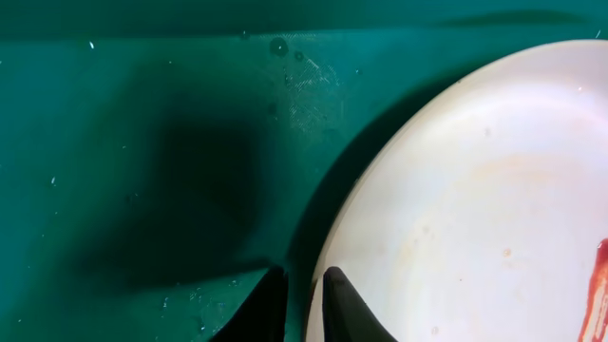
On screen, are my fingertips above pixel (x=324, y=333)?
Yes.
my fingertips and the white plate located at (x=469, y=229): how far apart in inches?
It measures 2.5 inches.
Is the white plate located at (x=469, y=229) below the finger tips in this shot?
No.
